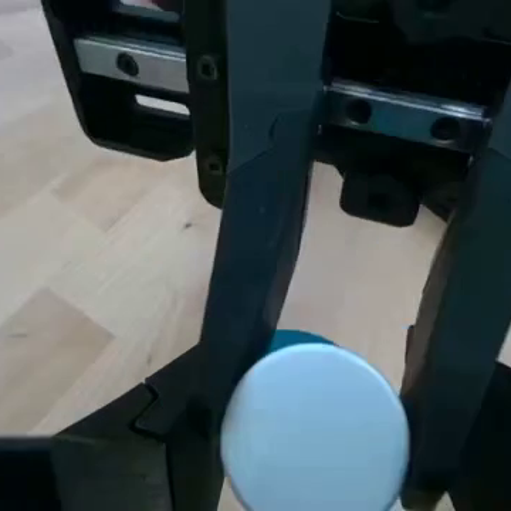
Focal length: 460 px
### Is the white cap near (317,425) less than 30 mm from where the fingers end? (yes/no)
No.

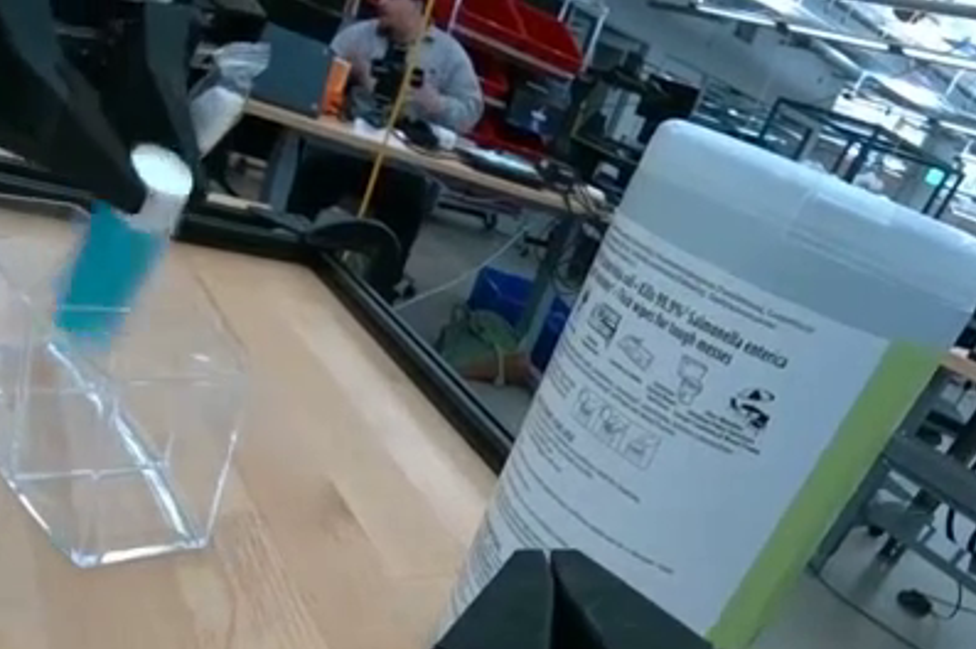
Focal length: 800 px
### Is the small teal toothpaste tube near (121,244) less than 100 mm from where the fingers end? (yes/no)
No.

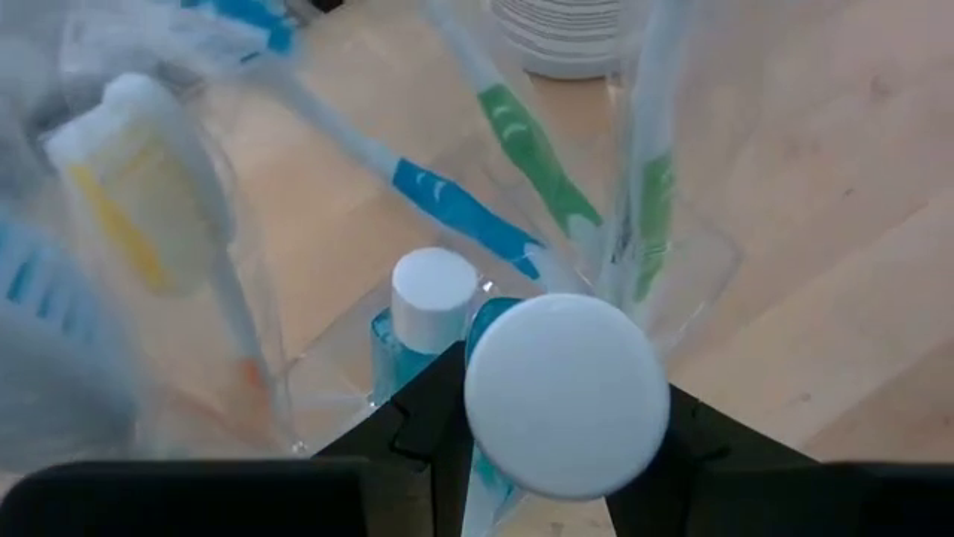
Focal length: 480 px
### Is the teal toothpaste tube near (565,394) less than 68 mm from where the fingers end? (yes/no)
Yes.

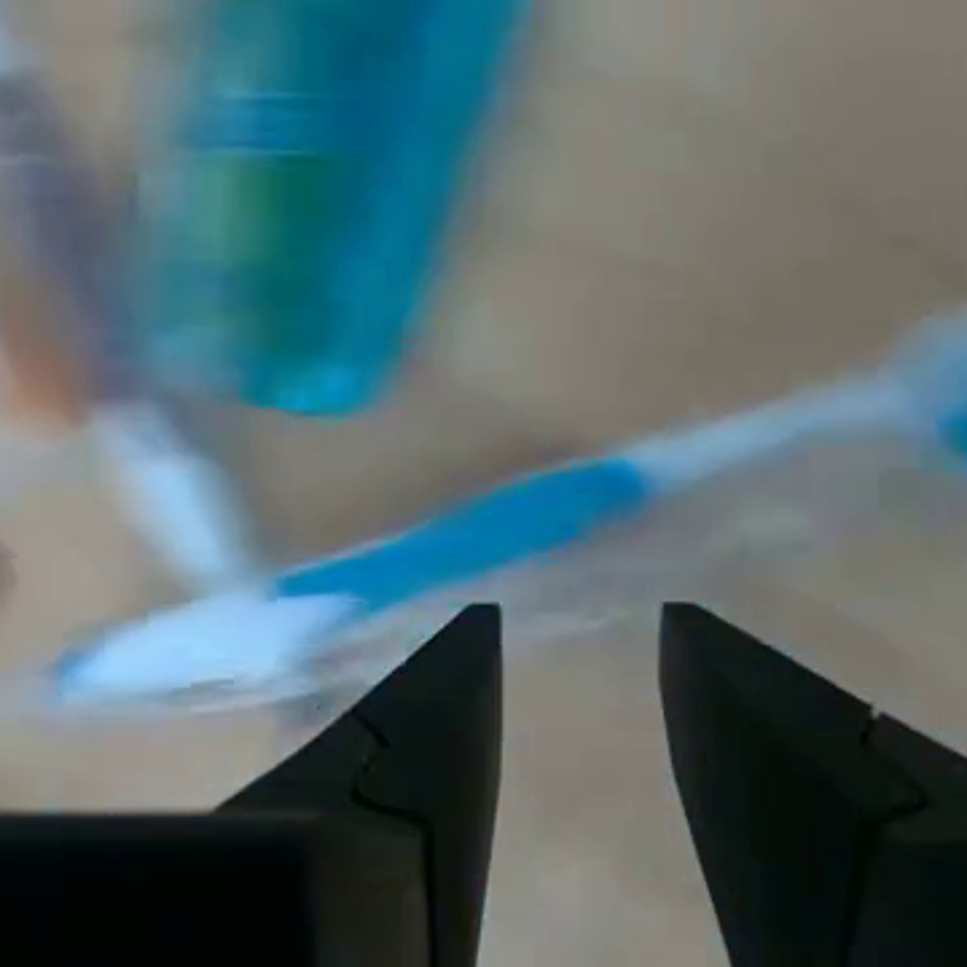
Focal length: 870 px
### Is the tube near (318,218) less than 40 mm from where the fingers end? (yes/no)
No.

